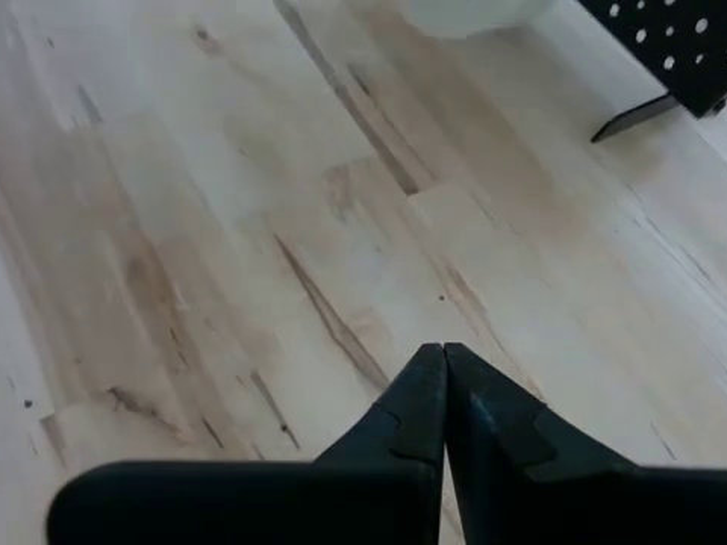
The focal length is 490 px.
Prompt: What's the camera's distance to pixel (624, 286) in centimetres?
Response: 24.8 centimetres

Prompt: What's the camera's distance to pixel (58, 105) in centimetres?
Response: 24.5 centimetres

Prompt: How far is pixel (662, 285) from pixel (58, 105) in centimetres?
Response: 31.8 centimetres

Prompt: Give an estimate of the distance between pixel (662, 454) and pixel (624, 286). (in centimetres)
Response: 8.4 centimetres

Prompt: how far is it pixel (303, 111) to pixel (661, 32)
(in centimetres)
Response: 22.4 centimetres

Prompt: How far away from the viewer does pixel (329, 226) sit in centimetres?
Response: 23.7 centimetres

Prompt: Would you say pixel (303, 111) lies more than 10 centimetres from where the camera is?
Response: yes

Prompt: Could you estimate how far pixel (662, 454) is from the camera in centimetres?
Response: 20.8 centimetres

